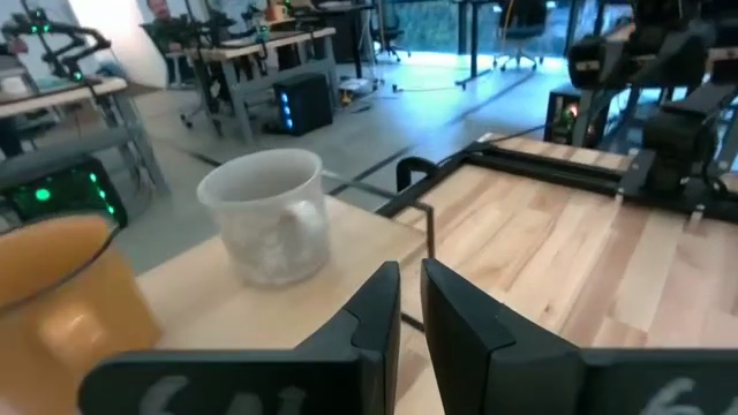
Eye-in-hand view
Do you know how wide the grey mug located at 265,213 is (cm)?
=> 9.4
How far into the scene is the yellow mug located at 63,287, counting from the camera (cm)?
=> 22.1
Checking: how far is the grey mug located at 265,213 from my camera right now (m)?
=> 0.290
